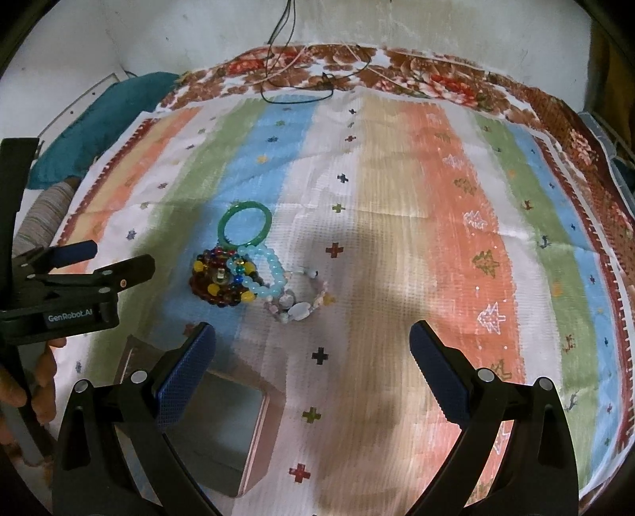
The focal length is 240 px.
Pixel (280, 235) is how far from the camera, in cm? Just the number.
28.7
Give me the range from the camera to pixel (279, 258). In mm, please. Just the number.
271
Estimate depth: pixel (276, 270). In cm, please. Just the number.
26.0
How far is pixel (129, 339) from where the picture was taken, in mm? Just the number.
162
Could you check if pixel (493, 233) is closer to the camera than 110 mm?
nope
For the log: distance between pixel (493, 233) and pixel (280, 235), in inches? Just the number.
11.2
